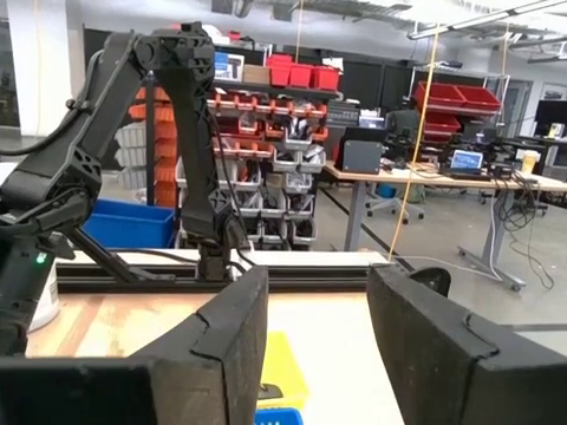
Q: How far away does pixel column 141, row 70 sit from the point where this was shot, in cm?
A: 43.4 cm
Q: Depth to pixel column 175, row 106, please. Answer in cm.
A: 52.8 cm
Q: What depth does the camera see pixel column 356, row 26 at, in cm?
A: 481.6 cm
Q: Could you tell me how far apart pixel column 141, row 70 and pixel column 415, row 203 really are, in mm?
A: 4480 mm
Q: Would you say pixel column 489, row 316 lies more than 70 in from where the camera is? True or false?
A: true
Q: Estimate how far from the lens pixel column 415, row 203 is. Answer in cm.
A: 456.6 cm
